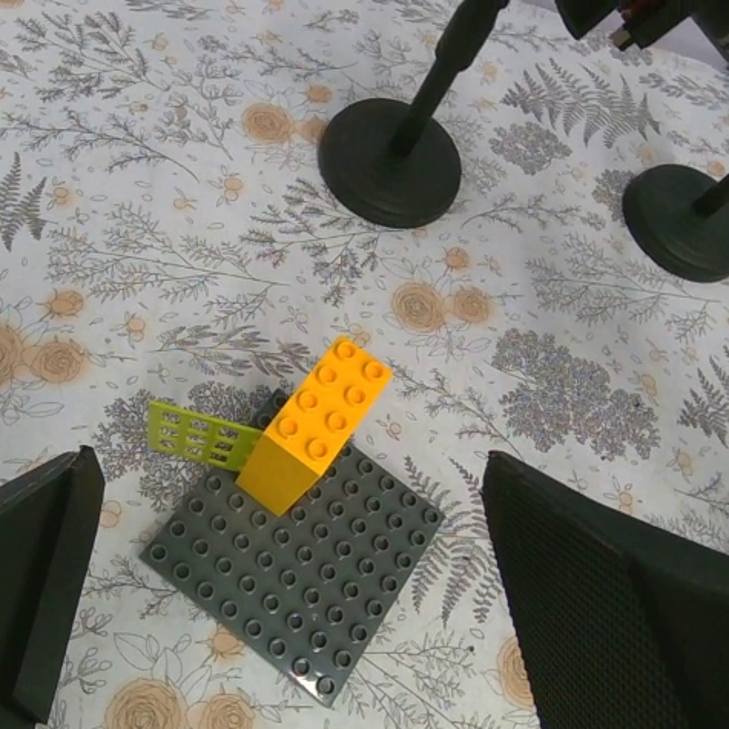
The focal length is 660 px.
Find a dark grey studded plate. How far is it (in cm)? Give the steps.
Location: (304, 568)
Endpoints: (208, 475), (388, 612)
Size in pixels = √((388 − 208)² + (612 − 475)²) = 226 px
Physical size ≈ 12.5 cm
Depth = focal length × physical size / size in pixels = 660 × 12.5 / 226 = 36.5 cm
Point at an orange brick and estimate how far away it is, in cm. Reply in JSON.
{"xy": [319, 422], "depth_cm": 29.5}
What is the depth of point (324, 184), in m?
0.485
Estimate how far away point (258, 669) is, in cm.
34.8
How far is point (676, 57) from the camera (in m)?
0.640
